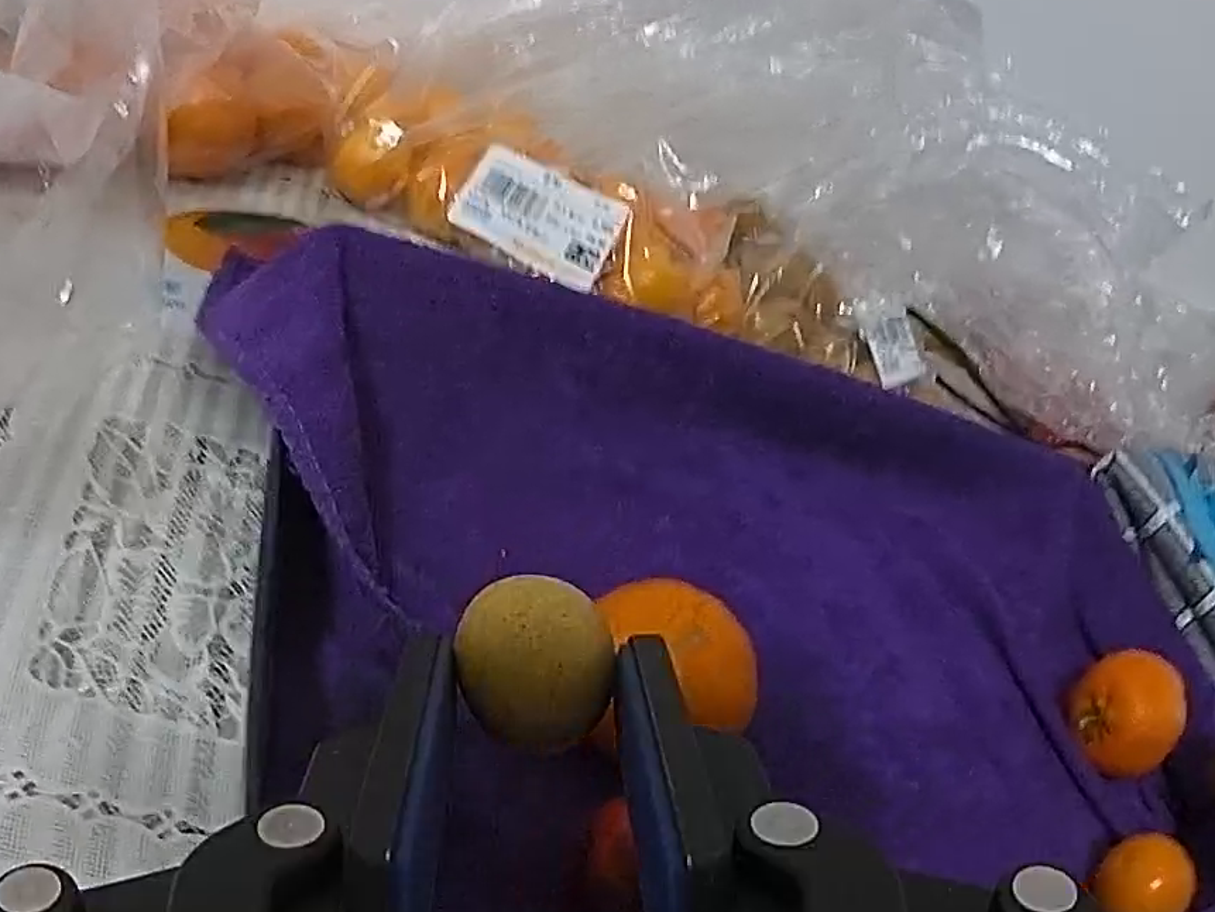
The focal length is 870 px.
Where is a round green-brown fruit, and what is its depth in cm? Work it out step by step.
Pixel: (532, 660)
Endpoints: (513, 744), (552, 578)
Size in the image = sqrt((552 - 513)^2 + (744 - 578)^2) = 171 px
Physical size ≈ 2.3 cm
Distance from the camera = focal length * physical size / size in the image = 870 * 2.3 / 171 = 11.7 cm
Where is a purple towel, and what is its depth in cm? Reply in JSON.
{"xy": [687, 434], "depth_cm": 26.6}
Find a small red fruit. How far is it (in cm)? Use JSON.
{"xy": [610, 857], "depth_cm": 13.9}
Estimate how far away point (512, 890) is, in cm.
14.3
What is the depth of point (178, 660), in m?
0.155
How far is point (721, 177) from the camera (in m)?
0.349
